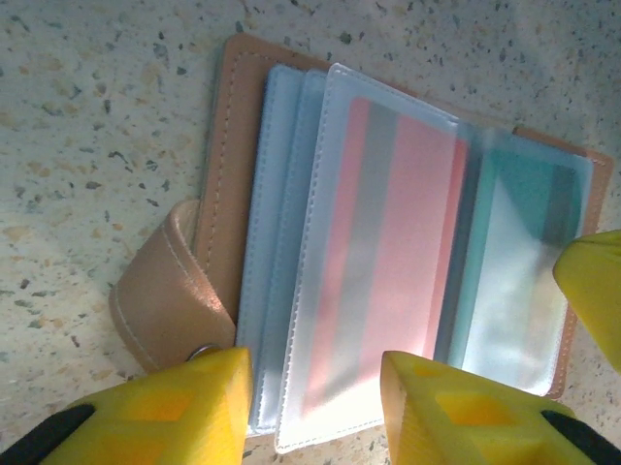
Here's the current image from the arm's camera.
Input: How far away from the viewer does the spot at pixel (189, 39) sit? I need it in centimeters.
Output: 9.2 centimeters
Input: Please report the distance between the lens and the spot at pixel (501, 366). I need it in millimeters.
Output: 136 millimeters
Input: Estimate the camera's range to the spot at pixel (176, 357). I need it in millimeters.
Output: 83 millimeters
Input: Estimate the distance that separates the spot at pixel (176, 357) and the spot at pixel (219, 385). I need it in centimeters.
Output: 1.8 centimeters
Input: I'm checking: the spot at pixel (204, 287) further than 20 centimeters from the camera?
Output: no
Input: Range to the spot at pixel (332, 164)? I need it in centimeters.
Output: 9.4 centimeters
